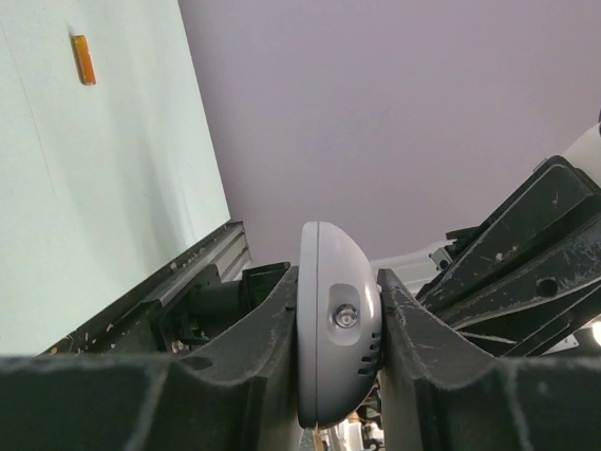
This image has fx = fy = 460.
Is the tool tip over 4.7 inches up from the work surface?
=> Yes.
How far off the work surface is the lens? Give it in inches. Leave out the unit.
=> 8.9
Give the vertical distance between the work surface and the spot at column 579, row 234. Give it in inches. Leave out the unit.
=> 12.5
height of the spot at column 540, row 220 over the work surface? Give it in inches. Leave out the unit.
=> 12.0
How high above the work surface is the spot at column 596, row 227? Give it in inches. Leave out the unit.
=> 12.8
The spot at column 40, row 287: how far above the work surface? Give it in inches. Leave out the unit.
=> 0.0
